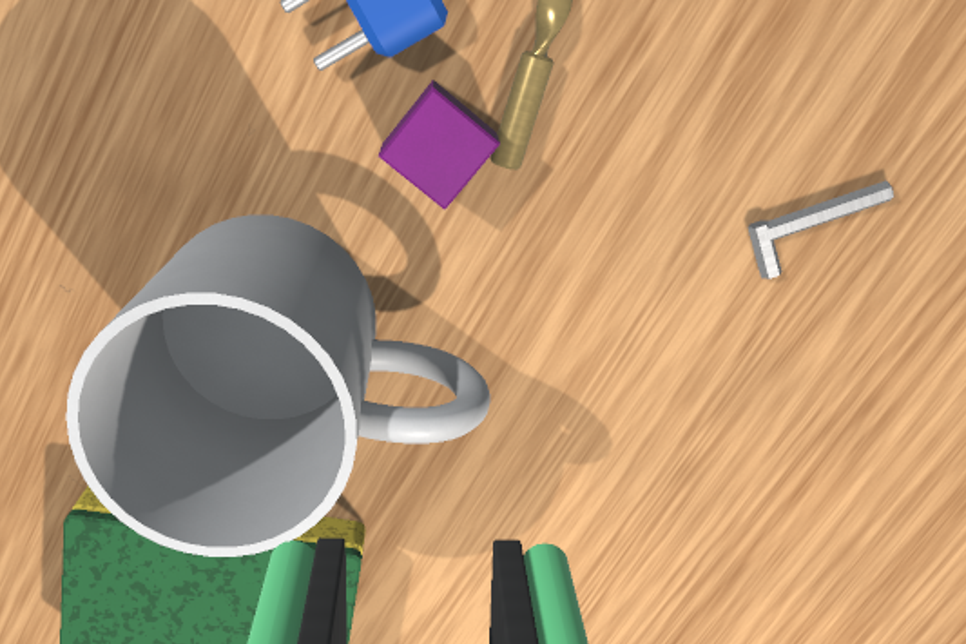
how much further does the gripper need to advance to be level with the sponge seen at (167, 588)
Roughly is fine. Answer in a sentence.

It's 0.22 metres.

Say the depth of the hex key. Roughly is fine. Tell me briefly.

About 0.31 metres.

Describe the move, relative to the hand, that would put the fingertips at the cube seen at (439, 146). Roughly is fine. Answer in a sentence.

Move the gripper 0.00 metres right, 0.01 metres up and 0.21 metres forward.

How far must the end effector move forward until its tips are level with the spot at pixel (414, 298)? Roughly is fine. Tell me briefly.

0.24 metres more.

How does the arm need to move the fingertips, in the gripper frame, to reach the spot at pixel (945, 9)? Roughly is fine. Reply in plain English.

0.16 metres right, 0.05 metres up and 0.24 metres forward in the hand's frame.

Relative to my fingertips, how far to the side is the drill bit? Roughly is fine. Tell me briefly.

Something like 0.03 metres right.

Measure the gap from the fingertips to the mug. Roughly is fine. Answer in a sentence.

It's 0.26 metres.

